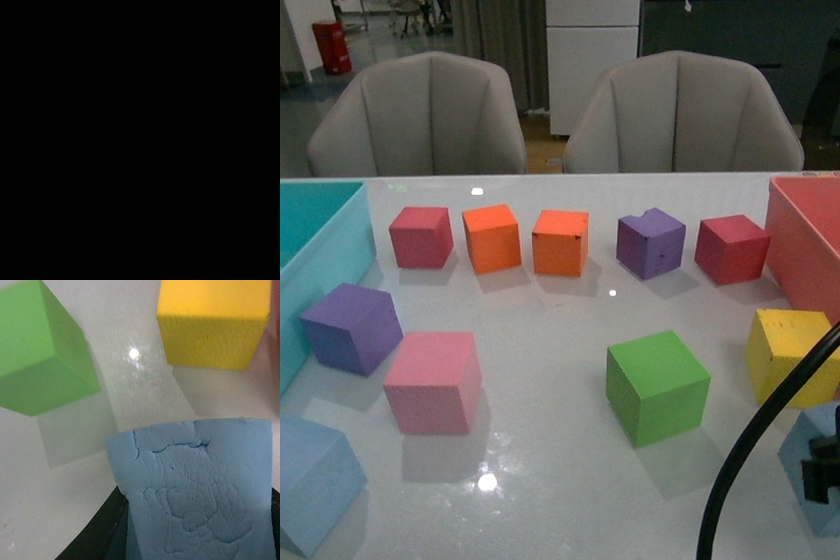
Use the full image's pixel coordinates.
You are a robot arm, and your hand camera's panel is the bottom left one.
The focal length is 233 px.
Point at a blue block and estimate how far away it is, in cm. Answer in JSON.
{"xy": [195, 496], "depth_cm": 7.7}
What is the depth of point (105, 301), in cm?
21.3
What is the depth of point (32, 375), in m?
0.14
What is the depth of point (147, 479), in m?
0.08
